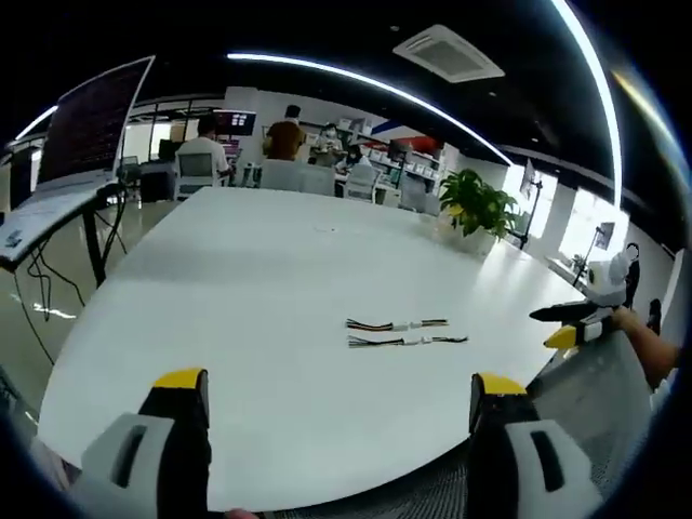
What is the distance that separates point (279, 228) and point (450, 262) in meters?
0.511

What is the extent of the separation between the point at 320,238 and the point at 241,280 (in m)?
0.281

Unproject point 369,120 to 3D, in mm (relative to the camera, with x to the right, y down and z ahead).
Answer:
(707, -3977, 5132)

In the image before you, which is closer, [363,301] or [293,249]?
[363,301]

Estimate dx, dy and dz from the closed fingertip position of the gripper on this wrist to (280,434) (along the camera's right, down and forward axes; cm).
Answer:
(-4.9, 8.6, 2.5)

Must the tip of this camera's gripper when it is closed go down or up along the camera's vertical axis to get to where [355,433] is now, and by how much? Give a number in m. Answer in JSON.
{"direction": "down", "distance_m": 0.094}

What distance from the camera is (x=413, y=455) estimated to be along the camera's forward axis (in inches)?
5.77

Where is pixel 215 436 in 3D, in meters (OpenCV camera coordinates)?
(-0.103, 0.135, 0.127)

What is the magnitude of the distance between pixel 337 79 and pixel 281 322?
5.418 meters

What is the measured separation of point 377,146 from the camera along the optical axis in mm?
5338

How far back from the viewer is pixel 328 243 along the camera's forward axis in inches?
21.79

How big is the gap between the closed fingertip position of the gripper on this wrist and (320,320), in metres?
0.176

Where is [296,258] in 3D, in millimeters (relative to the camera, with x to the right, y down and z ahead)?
(-91, -22, 447)

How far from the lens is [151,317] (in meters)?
0.211

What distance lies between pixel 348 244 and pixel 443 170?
693.1cm

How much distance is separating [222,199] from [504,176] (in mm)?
6853

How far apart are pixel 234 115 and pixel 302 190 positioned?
239.9 centimetres

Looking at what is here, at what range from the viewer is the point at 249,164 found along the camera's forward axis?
2.635 m

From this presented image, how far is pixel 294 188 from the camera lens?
4.180 ft

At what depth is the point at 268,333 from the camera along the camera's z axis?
0.835ft

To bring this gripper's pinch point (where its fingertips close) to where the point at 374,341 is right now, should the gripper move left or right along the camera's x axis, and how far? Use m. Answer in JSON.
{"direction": "right", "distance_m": 0.044}

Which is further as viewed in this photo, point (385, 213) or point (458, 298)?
point (385, 213)

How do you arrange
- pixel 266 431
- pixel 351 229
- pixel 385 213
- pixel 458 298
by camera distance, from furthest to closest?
pixel 385 213
pixel 351 229
pixel 458 298
pixel 266 431

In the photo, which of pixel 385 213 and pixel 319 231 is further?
pixel 385 213

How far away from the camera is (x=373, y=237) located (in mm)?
688

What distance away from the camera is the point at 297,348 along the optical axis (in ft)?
0.803

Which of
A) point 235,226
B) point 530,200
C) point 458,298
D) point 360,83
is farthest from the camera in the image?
point 360,83
